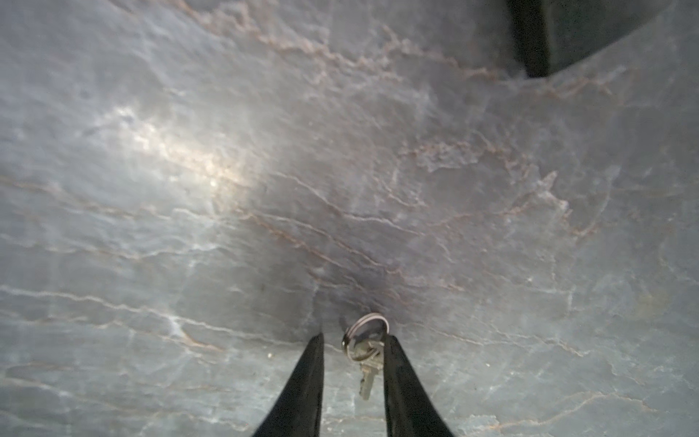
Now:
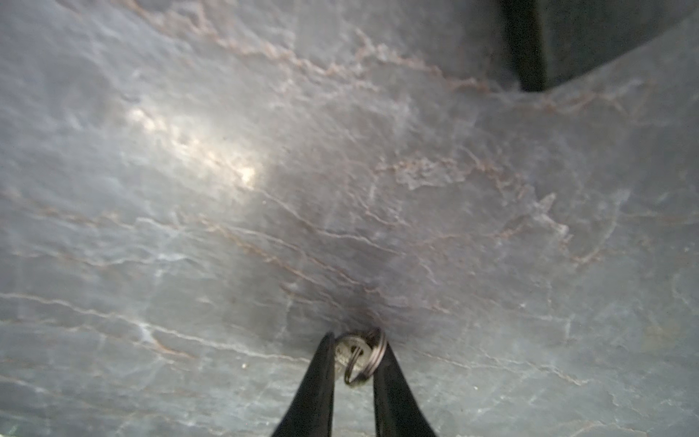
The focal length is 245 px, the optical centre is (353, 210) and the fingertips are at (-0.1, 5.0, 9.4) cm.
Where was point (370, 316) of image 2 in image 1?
[391, 297]
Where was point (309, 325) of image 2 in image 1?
[333, 309]
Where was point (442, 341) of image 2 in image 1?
[457, 319]
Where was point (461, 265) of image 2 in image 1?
[474, 243]
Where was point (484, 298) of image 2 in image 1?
[494, 274]
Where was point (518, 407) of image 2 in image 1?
[527, 382]
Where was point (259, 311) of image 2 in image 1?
[287, 298]
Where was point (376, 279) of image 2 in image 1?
[397, 260]
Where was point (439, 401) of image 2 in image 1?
[454, 380]
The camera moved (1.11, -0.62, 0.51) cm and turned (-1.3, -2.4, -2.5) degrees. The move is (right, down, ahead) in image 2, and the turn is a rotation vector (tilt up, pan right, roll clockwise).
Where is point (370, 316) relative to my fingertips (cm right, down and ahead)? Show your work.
Match in image 1: (391, 297)
Lens distortion: small
Without the rotation = (391, 297) rotated by (1.3, 2.4, 2.5) degrees = (398, 293)
Shift in x = 398 - 370 = 28 px
Pixels from centre = 398 - 353 = 45 px
Depth = (focal length * move right - pixels from centre * move ahead) / shift = (245 * 1.11 - 45 * 0.51) / 28 = (271.95 - 22.95) / 28 = 249 / 28 = 8.9 cm
Right of the camera ≈ 0.6 cm
Down from the camera ≈ 3.6 cm
From the fingertips = (right, down, depth) - fingertips = (0.6, 3.6, 8.9) - (-0.1, 5.0, 9.4) = (0.7, -1.4, -0.5) cm
If I closed now, would that point be between the fingertips? maybe
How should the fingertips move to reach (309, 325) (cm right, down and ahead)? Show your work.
Match in image 1: (333, 309)
Lens distortion: small
Without the rotation = (333, 309) rotated by (1.3, 2.4, 2.5) degrees = (339, 302)
Shift in x = 339 - 309 = 30 px
Pixels from centre = 339 - 353 = -14 px
Depth = (focal length * move right - pixels from centre * move ahead) / shift = (245 * 1.11 - (-14) * 0.51) / 30 = (271.95 - (-7.14)) / 30 = 279.09 / 30 = 9.3 cm
Right of the camera ≈ -1.7 cm
Down from the camera ≈ 4.1 cm
From the fingertips = (right, down, depth) - fingertips = (-1.7, 4.1, 9.3) - (-0.1, 5.0, 9.4) = (-1.6, -0.9, -0.1) cm
If I closed now, would that point be between the fingertips? yes
